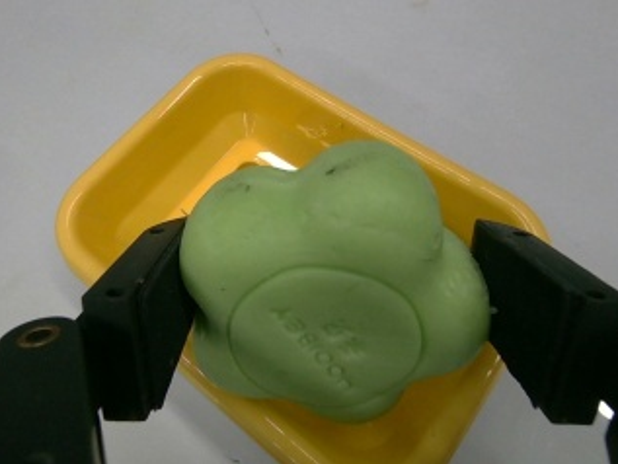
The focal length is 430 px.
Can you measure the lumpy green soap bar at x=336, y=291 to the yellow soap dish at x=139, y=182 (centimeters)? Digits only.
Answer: 10
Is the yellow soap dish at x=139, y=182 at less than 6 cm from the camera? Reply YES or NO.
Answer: NO
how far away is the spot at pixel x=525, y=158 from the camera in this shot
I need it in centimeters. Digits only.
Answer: 16
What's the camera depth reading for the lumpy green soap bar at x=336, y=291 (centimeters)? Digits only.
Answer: 7
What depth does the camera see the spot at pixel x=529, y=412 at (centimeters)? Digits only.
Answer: 13
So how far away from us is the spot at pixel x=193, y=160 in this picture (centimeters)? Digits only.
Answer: 15
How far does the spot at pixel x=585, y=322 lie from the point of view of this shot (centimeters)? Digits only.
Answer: 7
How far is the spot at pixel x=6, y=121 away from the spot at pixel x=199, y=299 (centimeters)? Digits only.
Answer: 17
